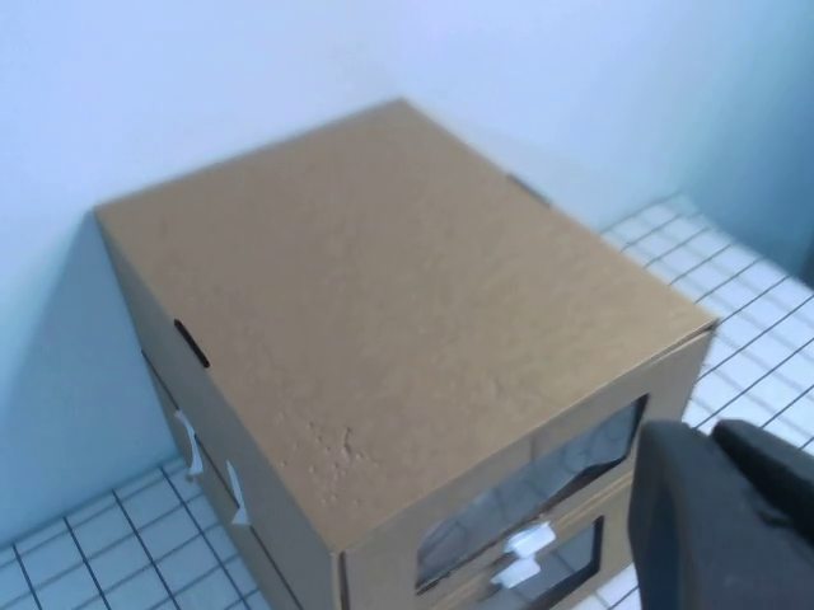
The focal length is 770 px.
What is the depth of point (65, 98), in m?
0.525
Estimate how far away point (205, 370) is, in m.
0.472
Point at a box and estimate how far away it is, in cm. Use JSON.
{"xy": [377, 327], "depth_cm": 50.2}
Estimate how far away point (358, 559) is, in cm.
39.5
